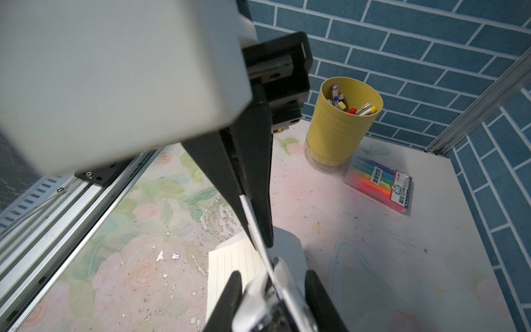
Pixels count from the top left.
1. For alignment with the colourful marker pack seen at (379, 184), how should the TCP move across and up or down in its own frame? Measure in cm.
right 25.6 and down 13.0
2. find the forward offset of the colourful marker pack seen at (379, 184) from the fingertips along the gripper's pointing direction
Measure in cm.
31.7
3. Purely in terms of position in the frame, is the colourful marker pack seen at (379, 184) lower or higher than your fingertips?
higher
